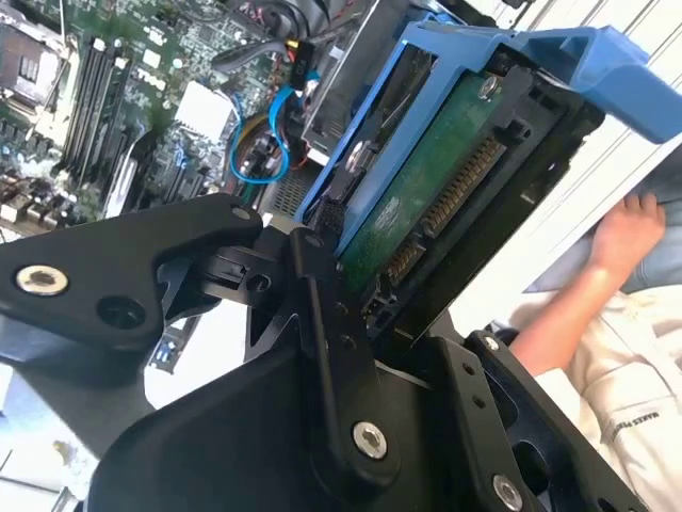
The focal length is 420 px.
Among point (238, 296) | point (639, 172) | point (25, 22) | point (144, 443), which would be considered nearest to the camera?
point (144, 443)

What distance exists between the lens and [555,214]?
0.500 meters

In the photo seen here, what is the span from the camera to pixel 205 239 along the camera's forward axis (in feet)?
0.307

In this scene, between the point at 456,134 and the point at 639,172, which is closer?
the point at 456,134

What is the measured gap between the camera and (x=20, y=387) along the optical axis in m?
0.061

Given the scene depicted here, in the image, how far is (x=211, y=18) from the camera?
1.209ft

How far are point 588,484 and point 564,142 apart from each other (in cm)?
6.7

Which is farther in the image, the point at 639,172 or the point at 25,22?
the point at 639,172

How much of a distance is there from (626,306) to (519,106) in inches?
29.63

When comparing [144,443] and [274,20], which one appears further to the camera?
[274,20]

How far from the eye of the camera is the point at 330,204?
0.471 ft

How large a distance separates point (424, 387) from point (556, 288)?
734 mm

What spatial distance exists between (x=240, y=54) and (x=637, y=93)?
209 mm

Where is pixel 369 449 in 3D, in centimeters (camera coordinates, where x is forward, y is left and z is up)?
(6.3, -0.4, -2.9)

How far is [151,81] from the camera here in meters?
0.397

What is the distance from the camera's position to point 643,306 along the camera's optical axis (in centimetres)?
69.1

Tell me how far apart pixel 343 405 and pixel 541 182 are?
2.34 inches

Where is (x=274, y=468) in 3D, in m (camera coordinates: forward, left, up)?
(0.061, 0.010, -0.031)

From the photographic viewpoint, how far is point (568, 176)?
47.2cm

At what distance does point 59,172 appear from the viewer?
431mm

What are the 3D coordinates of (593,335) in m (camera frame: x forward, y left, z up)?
(0.674, -0.408, -0.129)

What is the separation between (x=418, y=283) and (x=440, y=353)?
17mm

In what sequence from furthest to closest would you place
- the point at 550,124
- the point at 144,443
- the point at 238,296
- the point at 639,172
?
1. the point at 639,172
2. the point at 238,296
3. the point at 550,124
4. the point at 144,443
